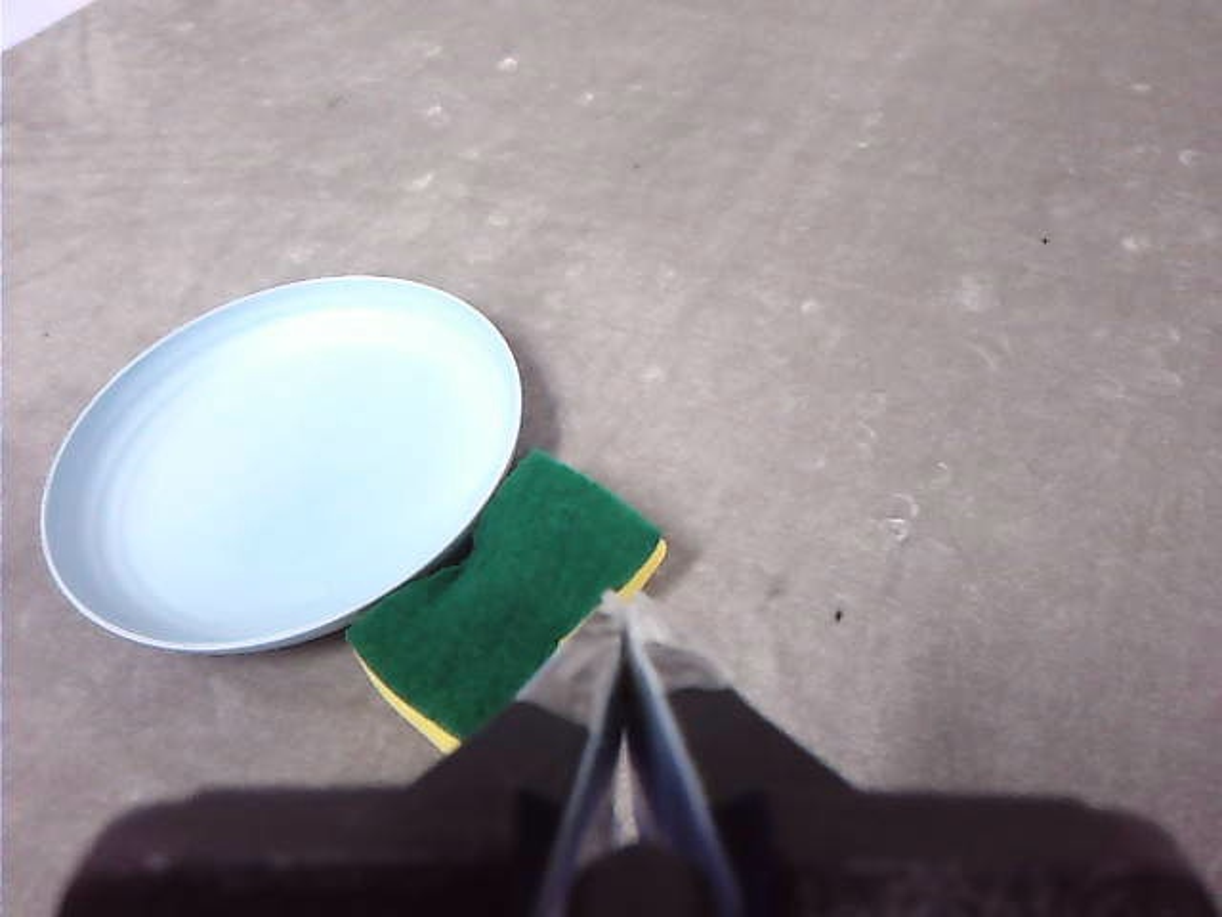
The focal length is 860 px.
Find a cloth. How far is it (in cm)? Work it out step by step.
Pixel: (508, 593)
Endpoints: (392, 707), (613, 493)
Apparent size = sqrt((613 - 392)^2 + (707 - 493)^2) = 308 px
Physical size: about 10.3 cm
Distance from the camera = focal length * physical size / apparent size = 860 * 10.3 / 308 = 28.8 cm
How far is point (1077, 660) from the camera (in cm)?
29.1
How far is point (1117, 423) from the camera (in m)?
0.350
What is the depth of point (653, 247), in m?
0.455
